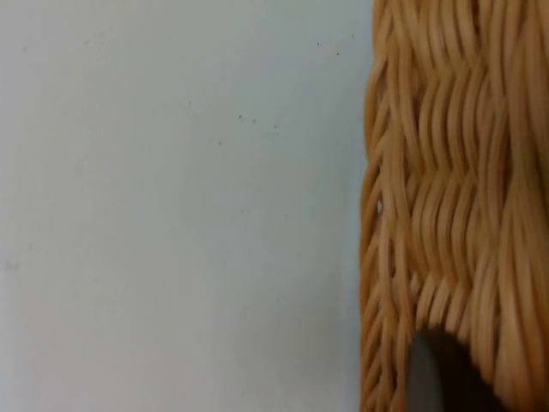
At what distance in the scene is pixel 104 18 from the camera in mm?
173

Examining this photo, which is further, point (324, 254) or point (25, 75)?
point (324, 254)

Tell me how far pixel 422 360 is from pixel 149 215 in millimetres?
114

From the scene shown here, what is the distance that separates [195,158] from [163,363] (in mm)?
78

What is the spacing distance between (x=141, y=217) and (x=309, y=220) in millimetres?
77

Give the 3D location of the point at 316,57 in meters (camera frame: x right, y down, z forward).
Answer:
(0.016, -0.067, 0.226)

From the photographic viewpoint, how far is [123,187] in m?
0.18

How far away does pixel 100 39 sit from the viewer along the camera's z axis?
0.568 ft

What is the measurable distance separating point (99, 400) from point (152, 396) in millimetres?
20

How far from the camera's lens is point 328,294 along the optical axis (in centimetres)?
24.2

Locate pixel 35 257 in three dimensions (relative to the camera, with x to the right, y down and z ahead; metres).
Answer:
(-0.076, 0.013, 0.167)

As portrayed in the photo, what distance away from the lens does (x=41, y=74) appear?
0.16 metres

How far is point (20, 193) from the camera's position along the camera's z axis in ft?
0.54

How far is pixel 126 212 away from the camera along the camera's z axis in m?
0.18

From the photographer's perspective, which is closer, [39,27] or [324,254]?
[39,27]

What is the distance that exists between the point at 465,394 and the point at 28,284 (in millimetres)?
137

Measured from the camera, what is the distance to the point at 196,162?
7.76 inches

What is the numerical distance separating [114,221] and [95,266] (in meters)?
0.02

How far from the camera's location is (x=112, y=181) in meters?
0.18

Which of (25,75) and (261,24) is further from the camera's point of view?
(261,24)

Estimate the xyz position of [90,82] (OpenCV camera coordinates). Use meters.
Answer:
(-0.061, -0.043, 0.172)
